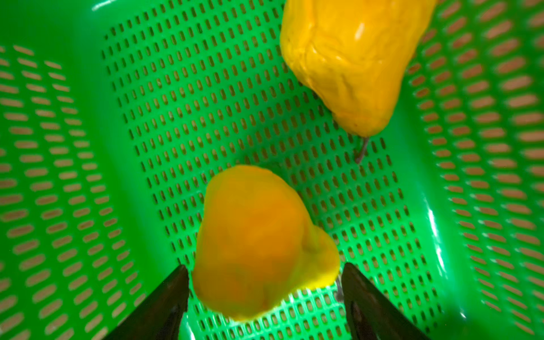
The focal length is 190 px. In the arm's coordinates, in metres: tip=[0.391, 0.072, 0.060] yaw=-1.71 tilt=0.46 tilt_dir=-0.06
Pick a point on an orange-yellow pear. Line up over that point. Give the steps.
Orange-yellow pear: pixel (350, 64)
Where the gripper would land: (267, 274)
Offset right in the picture ≈ 0.036 m
Offset up in the picture ≈ 0.093 m
Picture right, in the arm's axes = (cos(yaw), sin(yaw)) = (cos(-1.71), sin(-1.71)) = (-0.139, -0.990)
Picture up, in the arm's axes = (-sin(yaw), cos(yaw)) = (0.990, -0.139)
Move = offset right · picture right + offset up · picture up = 0.036 · (-0.139, -0.990) + 0.093 · (0.990, -0.139) = (0.087, -0.049) m
Target = tip + move = (0.391, 0.072) + (0.087, -0.049) = (0.478, 0.023) m
Length of the move = √(0.087² + (-0.049)²) = 0.100 m
Lined up already (within 0.02 m)? 0.100 ≥ 0.02, so no
